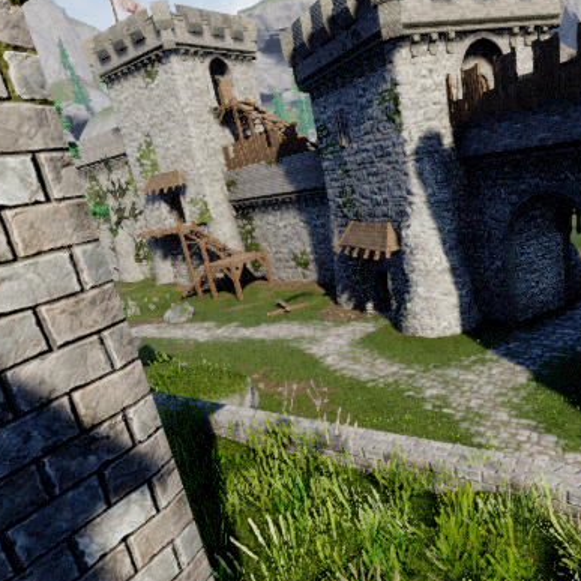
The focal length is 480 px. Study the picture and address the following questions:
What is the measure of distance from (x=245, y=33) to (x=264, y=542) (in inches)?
1957

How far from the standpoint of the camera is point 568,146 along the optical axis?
17670 millimetres

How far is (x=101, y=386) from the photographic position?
7.10 ft

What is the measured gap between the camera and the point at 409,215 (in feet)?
77.3

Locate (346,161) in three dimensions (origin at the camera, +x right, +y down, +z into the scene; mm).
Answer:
(3389, -7463, 28187)

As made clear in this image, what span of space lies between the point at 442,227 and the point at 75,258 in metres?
22.9

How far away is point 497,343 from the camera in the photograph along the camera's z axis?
21468 mm

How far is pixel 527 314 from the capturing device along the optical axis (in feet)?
76.8

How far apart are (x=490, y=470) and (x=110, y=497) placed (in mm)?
5403

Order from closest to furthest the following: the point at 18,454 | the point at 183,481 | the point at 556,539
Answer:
the point at 18,454 → the point at 556,539 → the point at 183,481

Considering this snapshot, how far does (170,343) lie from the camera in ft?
108

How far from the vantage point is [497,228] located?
2264 cm

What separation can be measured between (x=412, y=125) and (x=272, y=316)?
1665 cm

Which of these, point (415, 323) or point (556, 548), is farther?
point (415, 323)

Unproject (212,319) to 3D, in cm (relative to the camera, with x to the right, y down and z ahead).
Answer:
(-560, 220, 3655)

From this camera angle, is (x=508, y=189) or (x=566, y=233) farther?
(x=566, y=233)

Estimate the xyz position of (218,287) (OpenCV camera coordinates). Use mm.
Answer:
(-6328, -181, 45064)

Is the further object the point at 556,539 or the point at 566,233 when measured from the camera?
the point at 566,233

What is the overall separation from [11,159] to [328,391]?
19508mm

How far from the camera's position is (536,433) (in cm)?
1431

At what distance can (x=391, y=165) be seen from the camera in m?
24.0

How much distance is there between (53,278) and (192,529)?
146 cm

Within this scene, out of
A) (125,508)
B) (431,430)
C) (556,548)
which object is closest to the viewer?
(125,508)
